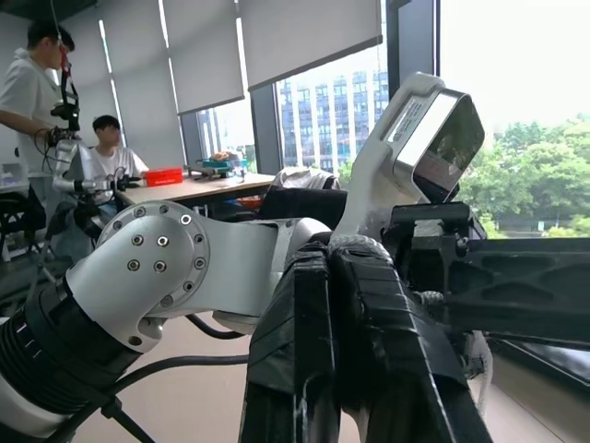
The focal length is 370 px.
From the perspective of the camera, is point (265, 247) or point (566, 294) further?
point (265, 247)

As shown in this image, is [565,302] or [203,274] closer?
[565,302]

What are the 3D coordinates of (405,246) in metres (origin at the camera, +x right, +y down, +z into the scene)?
(0.041, 0.009, 0.129)

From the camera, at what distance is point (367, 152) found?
0.486ft

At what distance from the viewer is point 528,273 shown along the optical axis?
9.0 centimetres

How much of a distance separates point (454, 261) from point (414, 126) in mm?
57

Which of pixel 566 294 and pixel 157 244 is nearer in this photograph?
pixel 566 294

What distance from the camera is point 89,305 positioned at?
163mm

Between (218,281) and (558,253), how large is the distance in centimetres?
13.3

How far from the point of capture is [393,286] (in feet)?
0.223

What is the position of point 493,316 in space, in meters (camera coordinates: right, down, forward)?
(0.051, 0.023, 0.090)

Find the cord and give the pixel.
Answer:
(354, 241)

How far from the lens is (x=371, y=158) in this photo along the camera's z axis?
146 millimetres

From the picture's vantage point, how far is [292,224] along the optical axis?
0.571 ft

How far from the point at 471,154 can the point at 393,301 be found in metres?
0.119

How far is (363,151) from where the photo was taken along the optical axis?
0.149 m

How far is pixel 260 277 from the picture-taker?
0.173 meters

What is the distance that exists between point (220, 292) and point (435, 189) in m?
0.107
